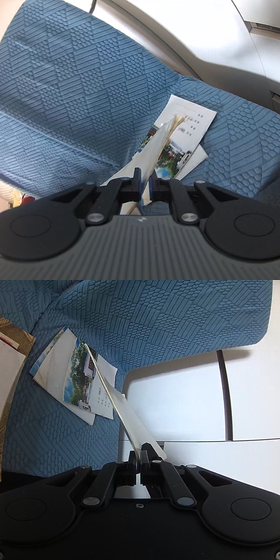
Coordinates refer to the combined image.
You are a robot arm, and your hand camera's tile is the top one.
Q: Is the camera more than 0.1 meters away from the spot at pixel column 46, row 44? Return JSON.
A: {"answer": true}
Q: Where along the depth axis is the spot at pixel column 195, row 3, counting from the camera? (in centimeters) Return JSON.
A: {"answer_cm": 19.2}
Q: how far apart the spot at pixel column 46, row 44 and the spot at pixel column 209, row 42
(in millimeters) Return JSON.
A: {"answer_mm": 385}
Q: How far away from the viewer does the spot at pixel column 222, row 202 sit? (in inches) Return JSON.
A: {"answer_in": 2.4}
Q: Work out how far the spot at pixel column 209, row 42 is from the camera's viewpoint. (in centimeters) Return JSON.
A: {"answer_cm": 28.8}
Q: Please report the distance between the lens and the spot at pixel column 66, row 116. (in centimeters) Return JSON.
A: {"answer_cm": 40.3}
